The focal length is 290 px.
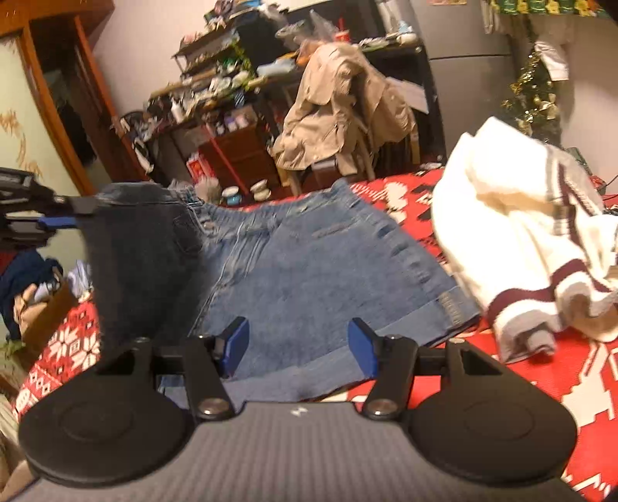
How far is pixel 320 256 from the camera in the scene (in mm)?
334

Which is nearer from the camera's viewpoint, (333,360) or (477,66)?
(333,360)

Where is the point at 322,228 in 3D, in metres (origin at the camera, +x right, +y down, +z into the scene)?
(0.030, -0.034, 0.382)

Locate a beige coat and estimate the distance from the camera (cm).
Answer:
[340,112], 93.8 cm

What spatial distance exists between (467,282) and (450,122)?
1473 mm

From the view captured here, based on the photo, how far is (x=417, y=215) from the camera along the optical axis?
0.349 meters

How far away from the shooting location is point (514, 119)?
3.271 feet

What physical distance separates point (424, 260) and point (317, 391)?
0.533 feet

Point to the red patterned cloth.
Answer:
(579, 386)

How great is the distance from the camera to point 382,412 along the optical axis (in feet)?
0.176

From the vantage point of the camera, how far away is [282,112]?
5.648 feet

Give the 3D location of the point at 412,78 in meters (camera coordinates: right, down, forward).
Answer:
(0.634, -0.980, 1.299)

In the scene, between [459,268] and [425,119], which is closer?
[459,268]

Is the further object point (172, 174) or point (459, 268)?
point (172, 174)

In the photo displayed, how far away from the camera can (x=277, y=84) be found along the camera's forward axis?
4.792ft

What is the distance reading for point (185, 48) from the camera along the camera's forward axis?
1.656m

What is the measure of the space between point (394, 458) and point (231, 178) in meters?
2.105

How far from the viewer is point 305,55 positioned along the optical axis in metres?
1.319

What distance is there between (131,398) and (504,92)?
5.784ft
